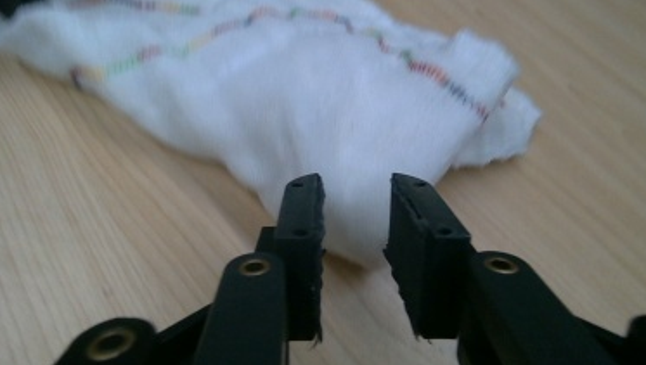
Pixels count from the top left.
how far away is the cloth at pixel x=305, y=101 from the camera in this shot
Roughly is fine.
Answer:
14 cm
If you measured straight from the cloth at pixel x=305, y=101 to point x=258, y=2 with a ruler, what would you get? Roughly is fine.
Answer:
10 cm
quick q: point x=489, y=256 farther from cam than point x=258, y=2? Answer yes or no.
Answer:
no
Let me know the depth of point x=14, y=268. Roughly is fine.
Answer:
13 cm
